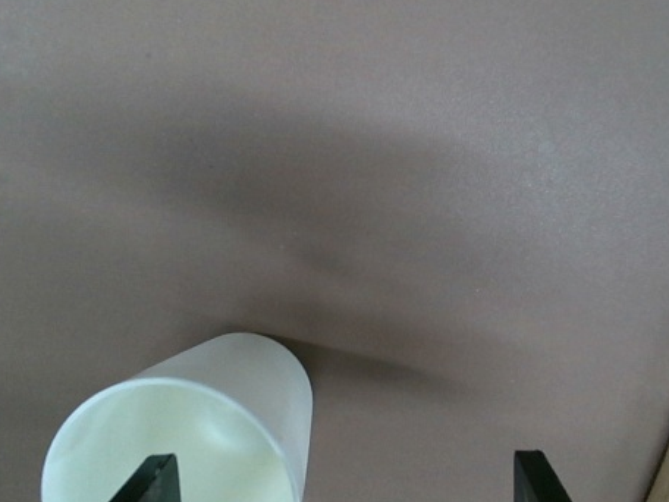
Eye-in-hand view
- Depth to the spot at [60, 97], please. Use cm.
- I'd estimate 24 cm.
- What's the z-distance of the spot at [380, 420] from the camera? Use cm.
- Somewhere near 24 cm.
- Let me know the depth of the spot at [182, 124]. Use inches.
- Close to 9 in.
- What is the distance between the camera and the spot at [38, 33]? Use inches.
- Estimated at 9 in.
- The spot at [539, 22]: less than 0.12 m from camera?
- no
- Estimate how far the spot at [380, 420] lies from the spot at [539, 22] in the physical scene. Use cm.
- 17 cm or so.
